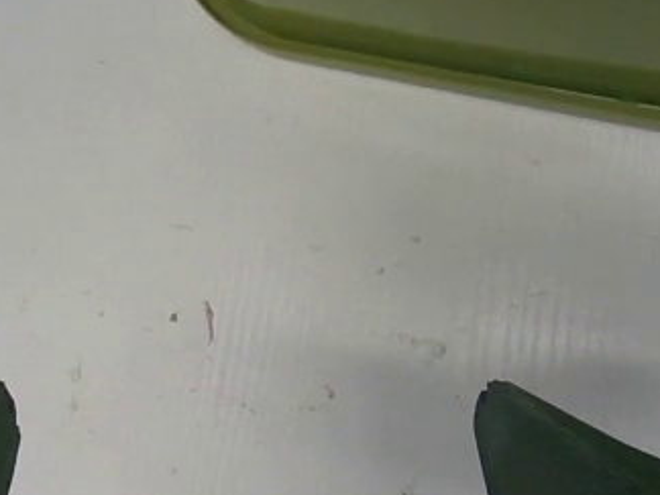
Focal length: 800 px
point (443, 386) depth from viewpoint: 10.5 inches
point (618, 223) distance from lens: 10.1 inches
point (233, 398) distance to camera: 11.6 inches
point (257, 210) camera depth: 11.9 inches
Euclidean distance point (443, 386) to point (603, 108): 4.0 inches
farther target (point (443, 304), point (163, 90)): Point (163, 90)
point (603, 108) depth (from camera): 10.2 inches
